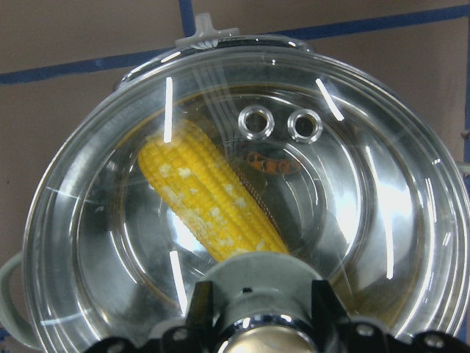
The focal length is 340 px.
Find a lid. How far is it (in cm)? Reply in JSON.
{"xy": [273, 147], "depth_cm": 25.7}
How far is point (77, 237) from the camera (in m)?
0.206
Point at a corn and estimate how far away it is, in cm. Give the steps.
Position in the image: (185, 169)
Endpoints: (182, 221), (239, 179)
Apparent span = √((239 − 182)² + (221 − 179)²) = 71 px
Physical span ≈ 4.6 cm
Distance from the camera = focal length × physical span ÷ apparent span = 340 × 4.6 ÷ 71 = 22.0 cm
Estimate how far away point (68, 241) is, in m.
0.200
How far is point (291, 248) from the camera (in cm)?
28.3
